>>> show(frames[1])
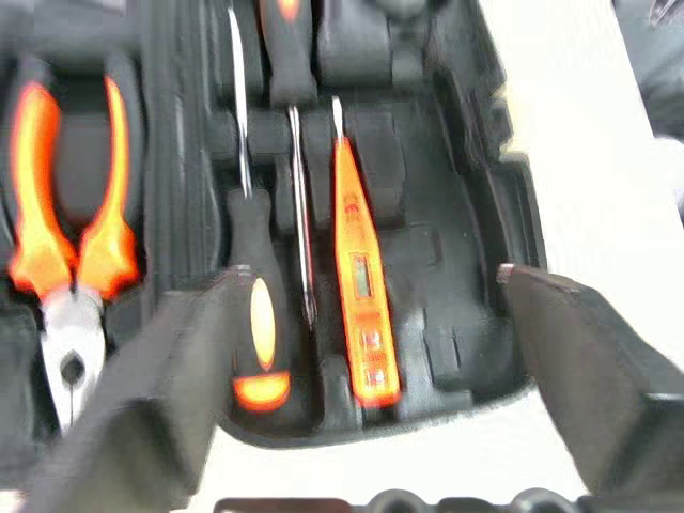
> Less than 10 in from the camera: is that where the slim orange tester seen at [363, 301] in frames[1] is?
yes
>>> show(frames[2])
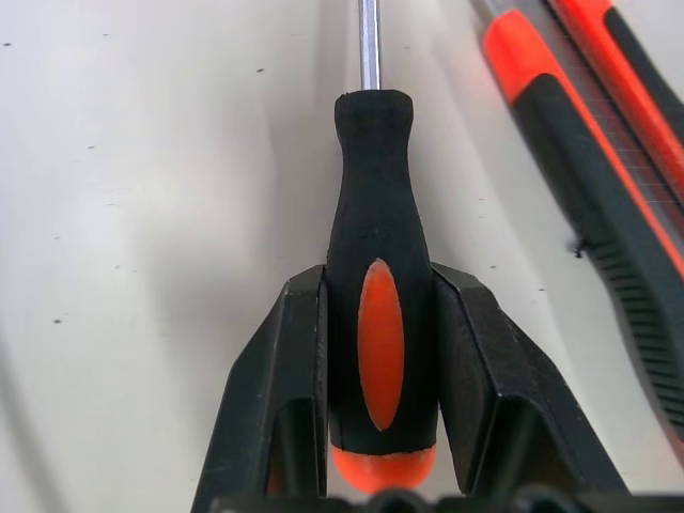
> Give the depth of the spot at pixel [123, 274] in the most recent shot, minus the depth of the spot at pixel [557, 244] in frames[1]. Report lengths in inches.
-3.9 in
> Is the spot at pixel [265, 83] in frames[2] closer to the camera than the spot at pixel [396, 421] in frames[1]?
yes
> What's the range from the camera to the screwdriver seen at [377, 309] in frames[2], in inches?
3.0 in
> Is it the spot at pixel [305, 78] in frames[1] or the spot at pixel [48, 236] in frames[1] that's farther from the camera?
the spot at pixel [305, 78] in frames[1]
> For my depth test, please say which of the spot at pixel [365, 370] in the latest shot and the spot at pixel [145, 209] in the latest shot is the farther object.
the spot at pixel [145, 209] in the latest shot
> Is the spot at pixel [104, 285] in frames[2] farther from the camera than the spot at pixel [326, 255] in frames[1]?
no
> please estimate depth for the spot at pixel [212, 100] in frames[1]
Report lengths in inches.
7.0 in
